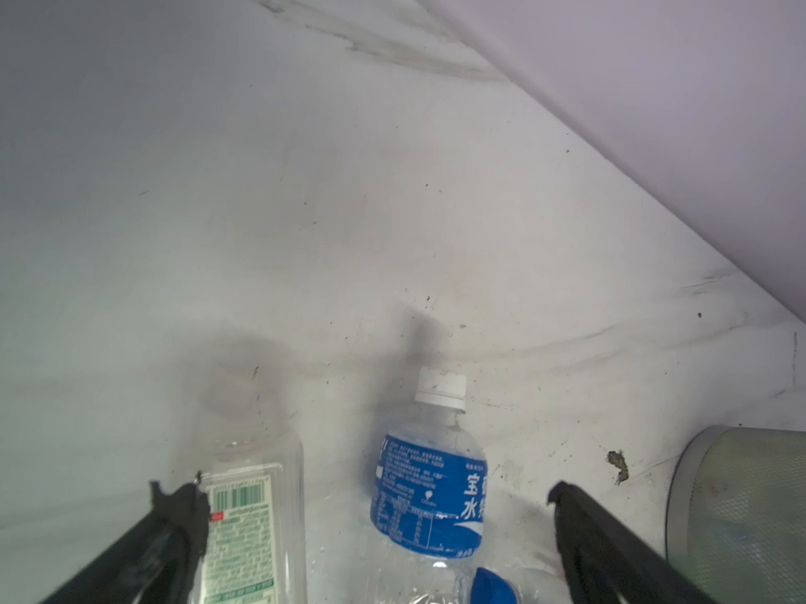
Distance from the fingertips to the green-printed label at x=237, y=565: 3.6 in.
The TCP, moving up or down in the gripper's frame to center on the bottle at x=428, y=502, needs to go 3.0 in down.
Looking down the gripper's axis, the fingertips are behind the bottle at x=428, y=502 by 2.2 in.
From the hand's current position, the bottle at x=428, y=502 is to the right.
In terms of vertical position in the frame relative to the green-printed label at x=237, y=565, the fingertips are further up.
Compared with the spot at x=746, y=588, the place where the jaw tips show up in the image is higher.
